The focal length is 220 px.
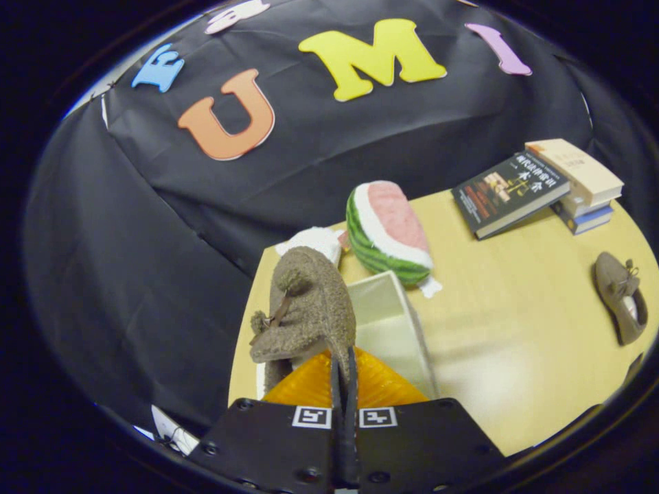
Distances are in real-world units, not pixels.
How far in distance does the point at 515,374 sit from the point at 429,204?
0.53 metres

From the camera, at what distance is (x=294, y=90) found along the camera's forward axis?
0.48 m

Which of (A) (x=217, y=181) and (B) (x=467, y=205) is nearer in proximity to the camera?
(B) (x=467, y=205)

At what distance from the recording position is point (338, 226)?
0.72 m

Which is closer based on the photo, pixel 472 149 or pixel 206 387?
pixel 472 149

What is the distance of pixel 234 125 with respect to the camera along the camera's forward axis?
56.7 centimetres

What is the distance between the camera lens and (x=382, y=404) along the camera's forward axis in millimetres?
70

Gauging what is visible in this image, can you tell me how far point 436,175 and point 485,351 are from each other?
620 mm

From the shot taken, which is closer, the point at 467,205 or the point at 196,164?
the point at 467,205

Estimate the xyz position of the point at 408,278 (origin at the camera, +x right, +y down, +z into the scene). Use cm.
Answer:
(13.8, 6.3, 36.8)

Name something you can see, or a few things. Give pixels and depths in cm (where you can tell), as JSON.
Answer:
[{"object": "fuzzy brown shoe", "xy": [309, 308]}, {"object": "light wooden table", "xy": [525, 322], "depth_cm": 23.0}, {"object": "plush watermelon slice", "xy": [386, 233], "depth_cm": 36.6}, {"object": "open storage box", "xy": [388, 322], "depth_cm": 35.5}]

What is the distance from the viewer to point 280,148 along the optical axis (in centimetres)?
62.8

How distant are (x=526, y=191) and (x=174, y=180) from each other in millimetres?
1134

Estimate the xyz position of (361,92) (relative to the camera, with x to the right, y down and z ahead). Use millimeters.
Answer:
(74, -506, 474)

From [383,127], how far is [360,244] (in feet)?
1.41

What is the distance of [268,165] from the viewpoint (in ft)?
2.20

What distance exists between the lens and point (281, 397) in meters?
0.08

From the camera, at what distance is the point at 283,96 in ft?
1.63
